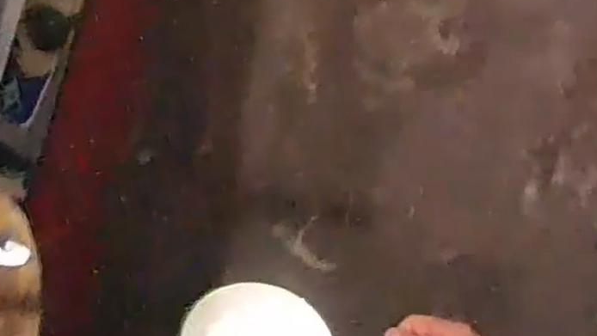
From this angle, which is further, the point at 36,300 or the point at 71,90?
the point at 71,90

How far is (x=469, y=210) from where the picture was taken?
66.91 inches

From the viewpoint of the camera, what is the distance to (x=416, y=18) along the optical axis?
1.823 m

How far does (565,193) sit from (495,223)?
0.557 ft

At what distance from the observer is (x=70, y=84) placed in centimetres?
76.7

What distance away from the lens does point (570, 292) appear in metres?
1.601

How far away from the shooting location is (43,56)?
720mm

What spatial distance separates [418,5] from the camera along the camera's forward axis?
1.819 metres

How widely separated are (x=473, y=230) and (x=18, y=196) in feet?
4.150

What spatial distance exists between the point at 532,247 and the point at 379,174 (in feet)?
1.302

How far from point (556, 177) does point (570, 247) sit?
164 mm

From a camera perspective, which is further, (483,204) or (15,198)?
(483,204)

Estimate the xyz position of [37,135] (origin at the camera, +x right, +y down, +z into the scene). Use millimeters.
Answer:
(-278, -35, 694)

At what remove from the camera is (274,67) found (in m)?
1.658

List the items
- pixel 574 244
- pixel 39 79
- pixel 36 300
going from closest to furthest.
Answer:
pixel 36 300 < pixel 39 79 < pixel 574 244

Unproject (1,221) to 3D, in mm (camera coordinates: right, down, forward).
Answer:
(-293, 52, 634)

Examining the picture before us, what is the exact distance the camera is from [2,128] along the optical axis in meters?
0.669

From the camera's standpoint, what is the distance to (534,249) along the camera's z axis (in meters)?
1.651

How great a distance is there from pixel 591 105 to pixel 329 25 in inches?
27.08

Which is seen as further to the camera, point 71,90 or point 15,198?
point 71,90

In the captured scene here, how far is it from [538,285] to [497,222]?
17.7 cm

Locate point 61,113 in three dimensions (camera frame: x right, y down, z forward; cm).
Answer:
(-26.6, -6.2, 73.5)

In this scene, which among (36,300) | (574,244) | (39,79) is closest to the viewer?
(36,300)
